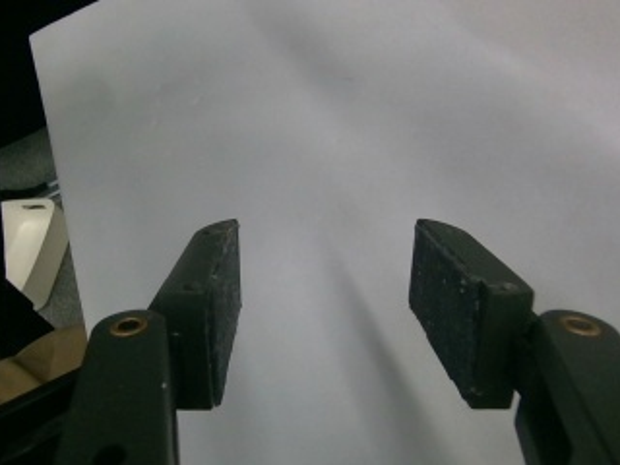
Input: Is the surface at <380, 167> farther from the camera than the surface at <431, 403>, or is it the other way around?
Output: the surface at <380, 167>
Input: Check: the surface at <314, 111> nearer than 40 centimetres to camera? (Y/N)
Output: Y
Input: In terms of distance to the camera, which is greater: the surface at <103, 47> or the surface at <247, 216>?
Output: the surface at <103, 47>
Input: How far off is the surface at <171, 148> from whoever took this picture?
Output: 21.8 centimetres
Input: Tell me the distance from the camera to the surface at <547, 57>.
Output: 19.9 centimetres
